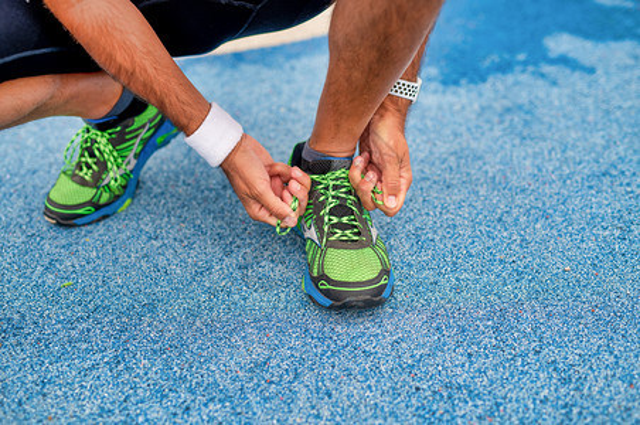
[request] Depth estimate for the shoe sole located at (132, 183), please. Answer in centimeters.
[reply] 89.4 cm
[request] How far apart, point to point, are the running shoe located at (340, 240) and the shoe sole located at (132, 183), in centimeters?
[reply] 34.7 cm
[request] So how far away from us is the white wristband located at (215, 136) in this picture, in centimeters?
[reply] 68.5 cm
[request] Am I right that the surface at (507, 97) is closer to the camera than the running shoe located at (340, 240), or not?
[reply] no
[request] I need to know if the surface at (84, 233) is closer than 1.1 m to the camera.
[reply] yes
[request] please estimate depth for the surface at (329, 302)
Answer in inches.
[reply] 28.2 in
